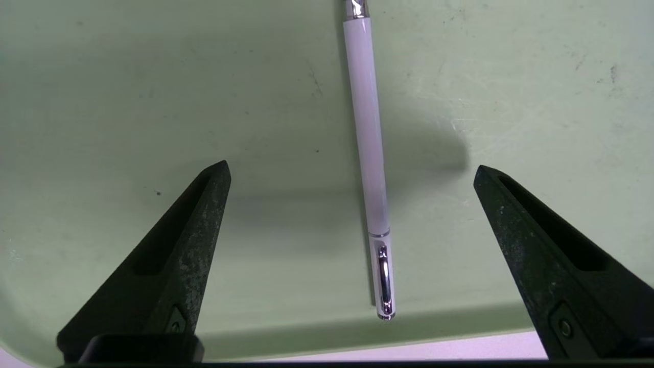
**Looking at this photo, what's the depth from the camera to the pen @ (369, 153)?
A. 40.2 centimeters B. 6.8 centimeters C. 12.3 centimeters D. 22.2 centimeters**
C

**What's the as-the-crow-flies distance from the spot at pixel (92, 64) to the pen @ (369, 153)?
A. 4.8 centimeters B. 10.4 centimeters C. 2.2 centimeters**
B

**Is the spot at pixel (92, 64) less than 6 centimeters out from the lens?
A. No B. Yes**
A

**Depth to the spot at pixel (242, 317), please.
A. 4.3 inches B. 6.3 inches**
B

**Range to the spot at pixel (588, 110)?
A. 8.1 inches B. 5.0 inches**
B

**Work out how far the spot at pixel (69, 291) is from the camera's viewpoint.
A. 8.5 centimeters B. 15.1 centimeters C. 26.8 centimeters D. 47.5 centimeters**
B

